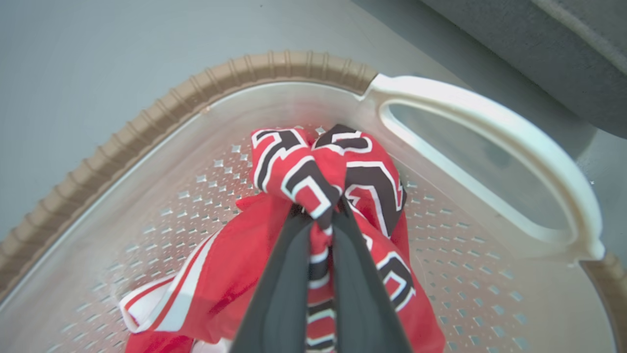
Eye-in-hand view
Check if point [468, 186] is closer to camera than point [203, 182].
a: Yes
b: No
a
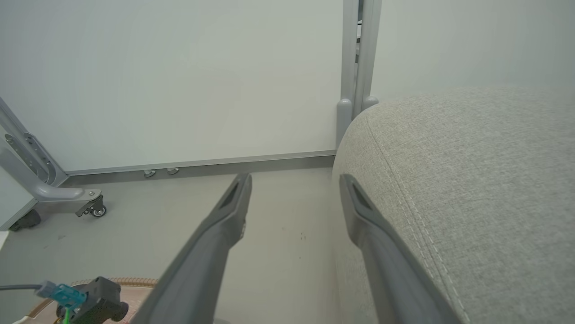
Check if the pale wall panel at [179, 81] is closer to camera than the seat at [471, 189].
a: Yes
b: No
b
